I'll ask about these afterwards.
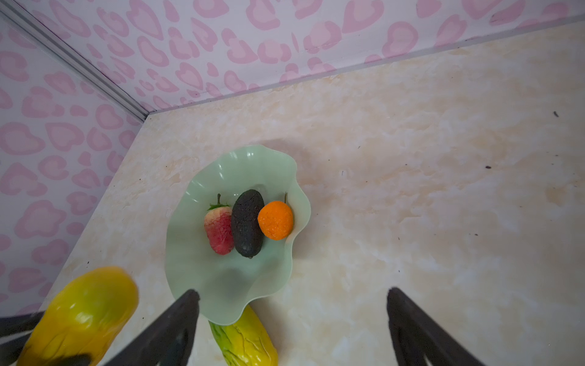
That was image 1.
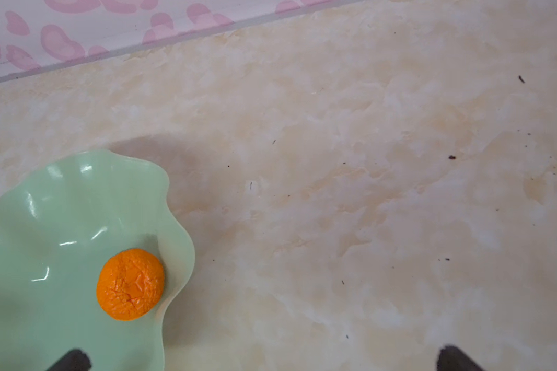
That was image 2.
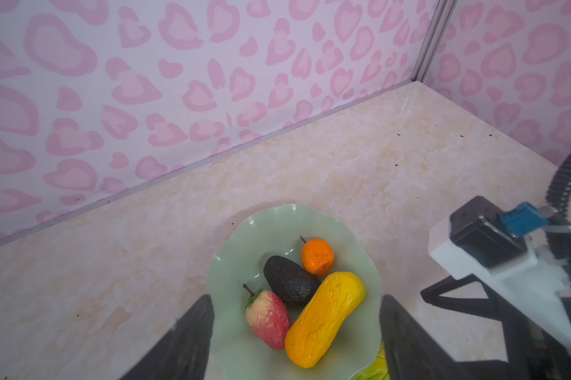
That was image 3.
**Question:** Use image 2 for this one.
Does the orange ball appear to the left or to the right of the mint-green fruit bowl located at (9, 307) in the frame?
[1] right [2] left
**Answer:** [1] right

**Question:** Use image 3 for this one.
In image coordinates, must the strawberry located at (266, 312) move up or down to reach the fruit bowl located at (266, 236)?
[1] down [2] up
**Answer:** [2] up

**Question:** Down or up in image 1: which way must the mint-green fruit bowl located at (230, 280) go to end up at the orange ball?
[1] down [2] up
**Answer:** [2] up

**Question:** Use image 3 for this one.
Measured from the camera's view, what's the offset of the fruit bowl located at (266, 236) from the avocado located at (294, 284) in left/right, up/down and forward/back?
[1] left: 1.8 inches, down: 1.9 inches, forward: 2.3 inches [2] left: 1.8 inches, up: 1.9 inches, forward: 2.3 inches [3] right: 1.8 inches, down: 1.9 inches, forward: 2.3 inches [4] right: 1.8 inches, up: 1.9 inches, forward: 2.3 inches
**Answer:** [2] left: 1.8 inches, up: 1.9 inches, forward: 2.3 inches

